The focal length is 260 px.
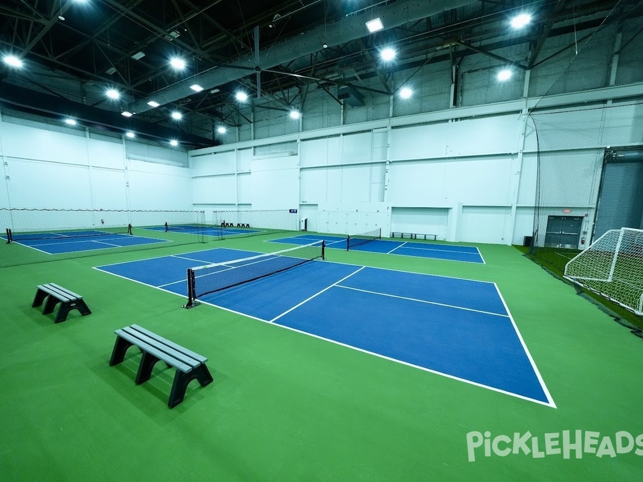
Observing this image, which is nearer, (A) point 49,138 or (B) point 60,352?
(B) point 60,352

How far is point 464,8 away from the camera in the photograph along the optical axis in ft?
47.3

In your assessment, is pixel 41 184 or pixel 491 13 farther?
pixel 41 184

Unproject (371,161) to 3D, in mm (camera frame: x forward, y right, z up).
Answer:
(20651, 4024, 6365)

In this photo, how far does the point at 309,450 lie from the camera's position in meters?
2.53

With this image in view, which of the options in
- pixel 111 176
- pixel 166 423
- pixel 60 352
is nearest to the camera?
pixel 166 423

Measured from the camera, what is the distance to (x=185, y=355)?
3399 millimetres

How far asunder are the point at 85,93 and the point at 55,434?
97.1 ft

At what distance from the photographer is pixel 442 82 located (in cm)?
1815

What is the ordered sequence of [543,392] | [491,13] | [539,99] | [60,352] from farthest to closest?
1. [539,99]
2. [491,13]
3. [60,352]
4. [543,392]

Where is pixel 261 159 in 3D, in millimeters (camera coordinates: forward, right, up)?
(25995, -6080, 8266)

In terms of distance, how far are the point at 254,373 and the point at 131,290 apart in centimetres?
536

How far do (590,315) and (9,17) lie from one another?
88.6ft

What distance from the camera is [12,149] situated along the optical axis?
18.8 m

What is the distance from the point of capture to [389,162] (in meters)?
19.9

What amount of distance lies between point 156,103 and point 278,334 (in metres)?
21.8

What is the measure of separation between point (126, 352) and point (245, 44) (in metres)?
17.7

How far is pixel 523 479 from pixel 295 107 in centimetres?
2472

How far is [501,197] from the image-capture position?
1719cm

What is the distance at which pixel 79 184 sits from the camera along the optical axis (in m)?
22.1

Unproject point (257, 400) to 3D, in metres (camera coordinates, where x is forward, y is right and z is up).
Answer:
(3.18, -0.80, -1.98)

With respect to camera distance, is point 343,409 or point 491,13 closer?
point 343,409

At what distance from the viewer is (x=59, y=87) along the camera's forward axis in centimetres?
2056
